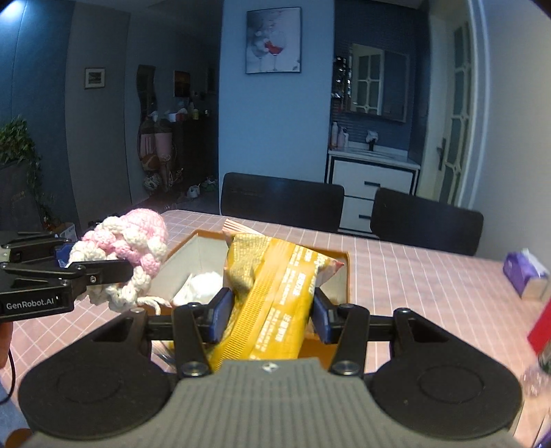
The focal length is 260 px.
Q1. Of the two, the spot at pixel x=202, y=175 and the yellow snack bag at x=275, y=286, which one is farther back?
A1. spot at pixel x=202, y=175

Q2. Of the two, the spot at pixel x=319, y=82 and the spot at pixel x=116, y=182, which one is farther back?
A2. spot at pixel x=116, y=182

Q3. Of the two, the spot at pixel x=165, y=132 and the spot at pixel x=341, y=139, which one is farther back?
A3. spot at pixel x=165, y=132

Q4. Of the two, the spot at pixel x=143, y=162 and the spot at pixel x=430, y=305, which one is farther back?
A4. spot at pixel x=143, y=162

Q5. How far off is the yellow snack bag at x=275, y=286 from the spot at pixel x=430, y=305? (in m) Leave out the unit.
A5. 0.50

